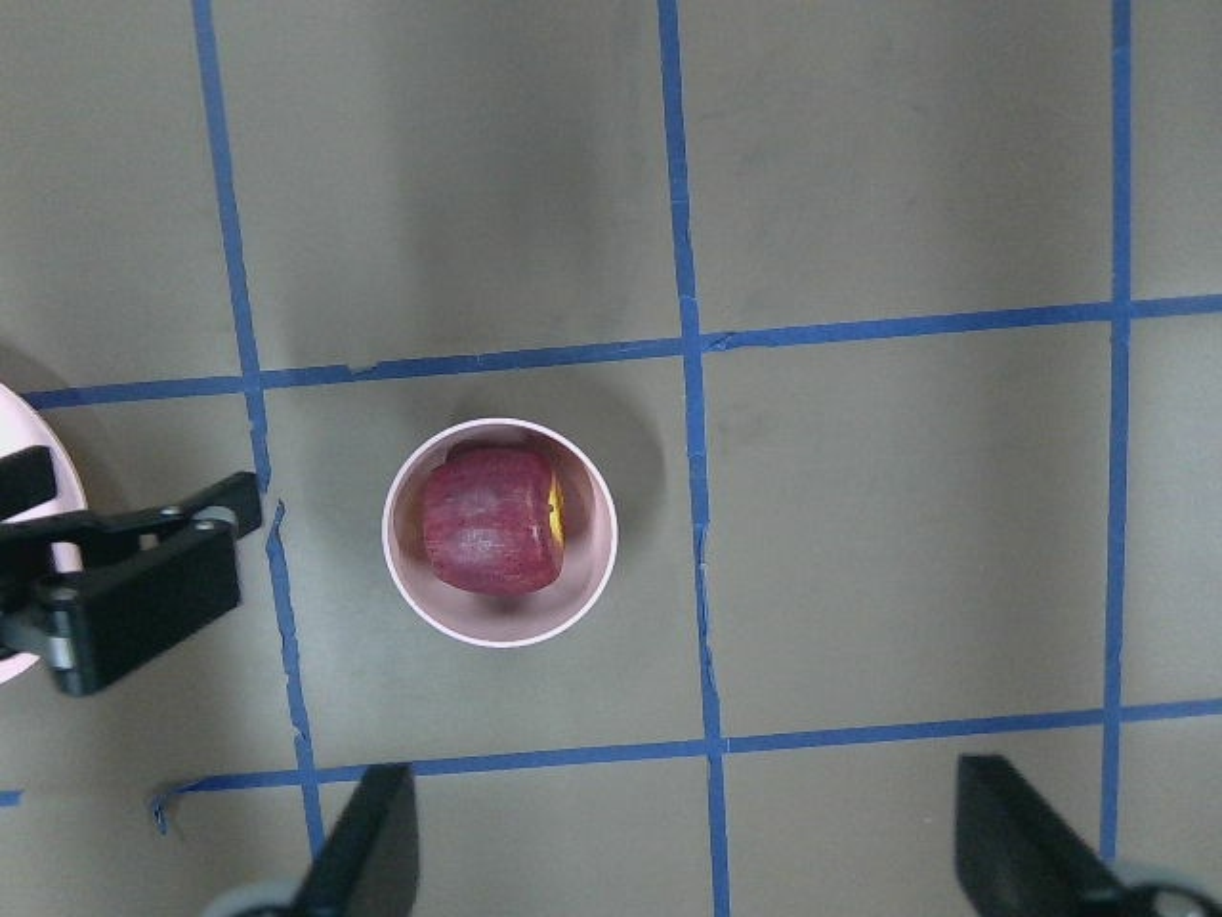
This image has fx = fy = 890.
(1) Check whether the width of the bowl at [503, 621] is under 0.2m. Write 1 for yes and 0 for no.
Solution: 1
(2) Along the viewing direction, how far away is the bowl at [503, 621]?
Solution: ~0.47m
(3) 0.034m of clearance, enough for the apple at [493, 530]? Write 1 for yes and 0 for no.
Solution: 0
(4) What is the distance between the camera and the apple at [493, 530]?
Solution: ~0.44m
